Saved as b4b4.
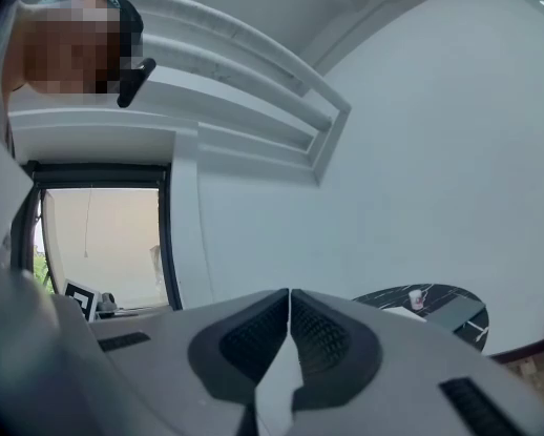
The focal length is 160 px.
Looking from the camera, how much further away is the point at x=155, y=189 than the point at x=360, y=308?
Approximately 844 millimeters.
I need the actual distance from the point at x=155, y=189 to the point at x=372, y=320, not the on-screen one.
Approximately 1199 millimeters.
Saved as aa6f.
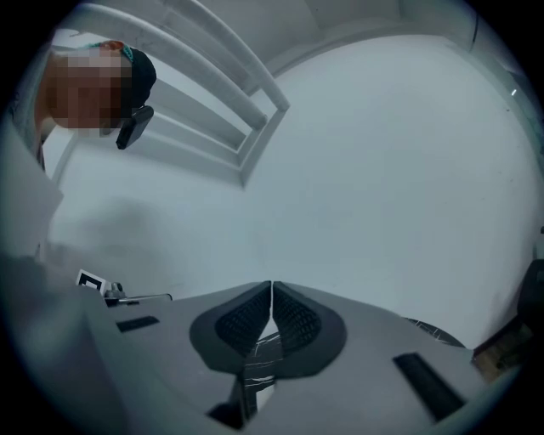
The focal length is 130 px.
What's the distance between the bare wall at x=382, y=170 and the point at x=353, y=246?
Approximately 368 millimeters.
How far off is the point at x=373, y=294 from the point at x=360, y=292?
Approximately 63 millimeters.
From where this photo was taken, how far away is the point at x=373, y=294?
Approximately 430 millimeters.
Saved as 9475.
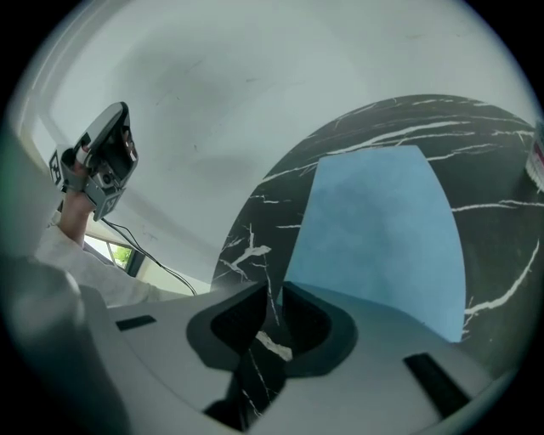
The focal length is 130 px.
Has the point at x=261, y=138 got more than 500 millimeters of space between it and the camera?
No.
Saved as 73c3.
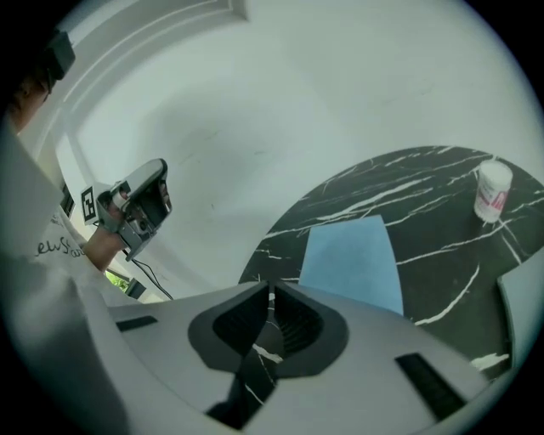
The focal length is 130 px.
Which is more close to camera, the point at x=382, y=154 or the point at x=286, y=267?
The point at x=286, y=267.
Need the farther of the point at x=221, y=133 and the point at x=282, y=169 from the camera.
The point at x=282, y=169.
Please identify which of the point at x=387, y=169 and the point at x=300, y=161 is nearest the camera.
The point at x=387, y=169.
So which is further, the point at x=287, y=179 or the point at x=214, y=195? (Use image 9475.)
The point at x=214, y=195.
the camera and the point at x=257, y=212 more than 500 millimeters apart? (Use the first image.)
Yes.
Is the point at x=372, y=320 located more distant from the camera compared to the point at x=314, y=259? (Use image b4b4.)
No.
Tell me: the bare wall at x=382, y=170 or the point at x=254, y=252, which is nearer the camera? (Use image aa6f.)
The bare wall at x=382, y=170.
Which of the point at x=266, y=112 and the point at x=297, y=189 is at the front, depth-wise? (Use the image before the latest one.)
The point at x=297, y=189.
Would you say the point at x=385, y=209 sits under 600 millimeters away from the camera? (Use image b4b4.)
No.
